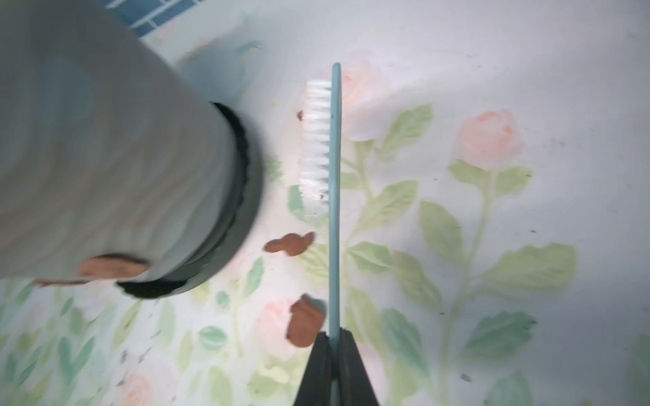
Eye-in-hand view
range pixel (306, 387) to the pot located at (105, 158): 17.4 cm
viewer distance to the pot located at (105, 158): 14.5 cm
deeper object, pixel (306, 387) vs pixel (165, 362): pixel (165, 362)
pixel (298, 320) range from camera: 18.6 cm
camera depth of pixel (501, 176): 16.6 cm
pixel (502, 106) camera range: 17.9 cm
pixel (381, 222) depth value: 18.8 cm
